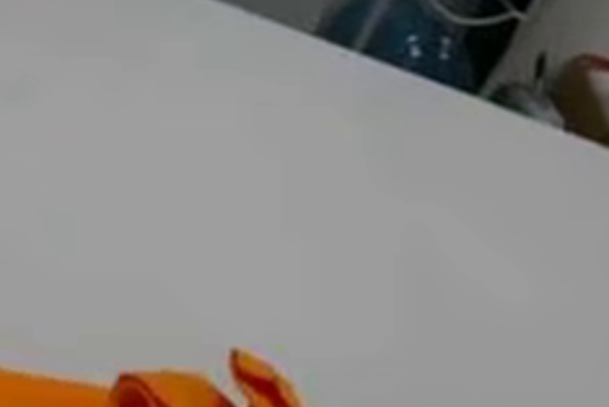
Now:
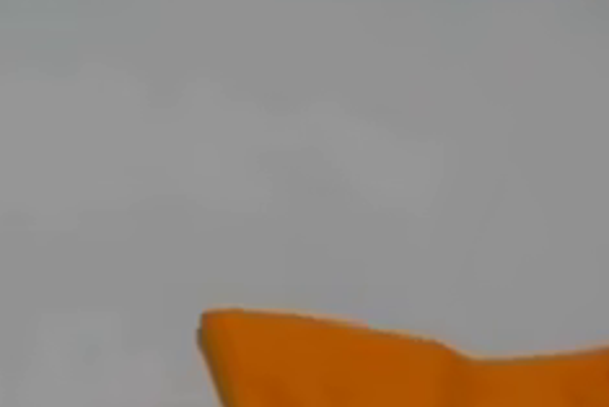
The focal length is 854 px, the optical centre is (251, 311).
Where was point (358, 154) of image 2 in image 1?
[91, 183]
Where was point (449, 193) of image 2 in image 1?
[182, 238]
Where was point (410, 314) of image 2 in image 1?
[64, 343]
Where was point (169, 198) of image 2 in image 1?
out of view
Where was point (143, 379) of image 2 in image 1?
out of view
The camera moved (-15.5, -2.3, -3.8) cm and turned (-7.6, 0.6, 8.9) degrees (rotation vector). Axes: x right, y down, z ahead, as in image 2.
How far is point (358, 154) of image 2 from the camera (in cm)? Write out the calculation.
Match in image 1: (91, 183)
Lens distortion: small
With the camera's turn undone = (91, 183) rotated by (7.6, -0.6, -8.9) degrees = (50, 92)
Disparity in x = 50 − 358 = -308 px
Pixels from centre = 50 − 251 = -201 px
Depth = (focal length × move right − pixels from centre × move ahead) / disparity = (854 × (-15.5) − (-201) × (-3.8)) / (-308) = (-13237 − 763.8) / (-308) = -14000.8 / (-308) = 45.5 cm
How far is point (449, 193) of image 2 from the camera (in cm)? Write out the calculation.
Match in image 1: (182, 238)
Lens distortion: small
With the camera's turn undone = (182, 238) rotated by (7.6, -0.6, -8.9) degrees = (152, 135)
Disparity in x = 152 − 449 = -297 px
Pixels from centre = 152 − 251 = -99 px
Depth = (focal length × move right − pixels from centre × move ahead) / disparity = (854 × (-15.5) − (-99) × (-3.8)) / (-297) = (-13237 − 376.2) / (-297) = -13613.2 / (-297) = 45.8 cm
